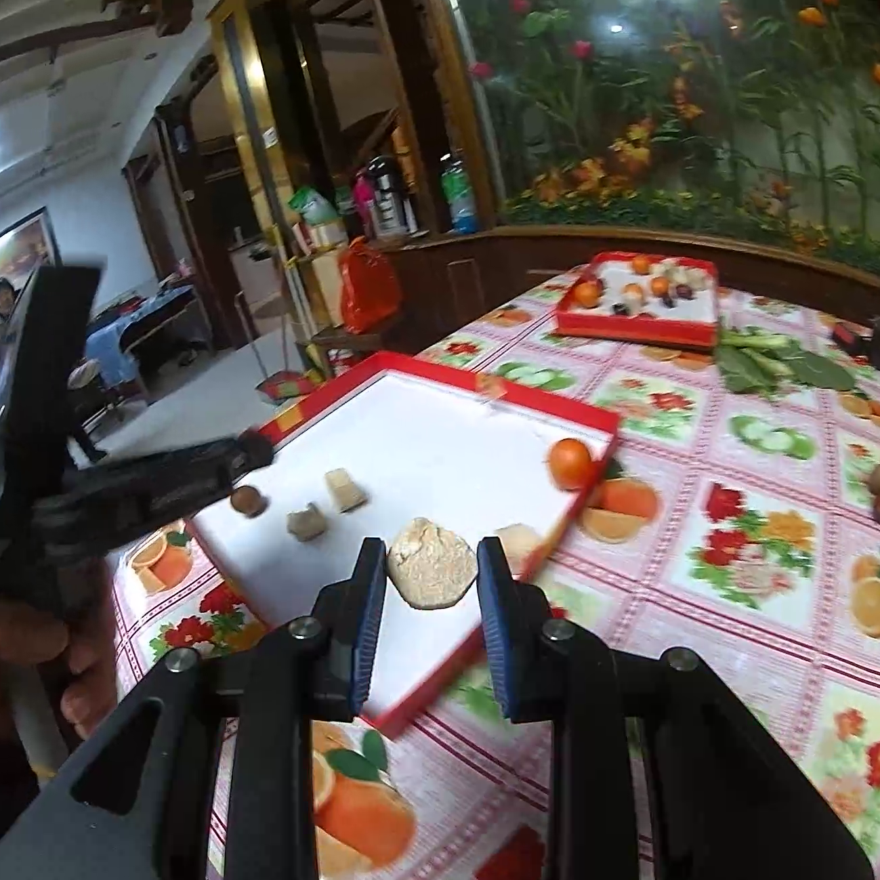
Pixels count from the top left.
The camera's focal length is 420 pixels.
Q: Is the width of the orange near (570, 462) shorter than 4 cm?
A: yes
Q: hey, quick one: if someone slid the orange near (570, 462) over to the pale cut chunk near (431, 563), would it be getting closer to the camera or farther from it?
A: closer
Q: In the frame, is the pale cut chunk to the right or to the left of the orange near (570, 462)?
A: left
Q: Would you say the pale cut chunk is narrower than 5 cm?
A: yes
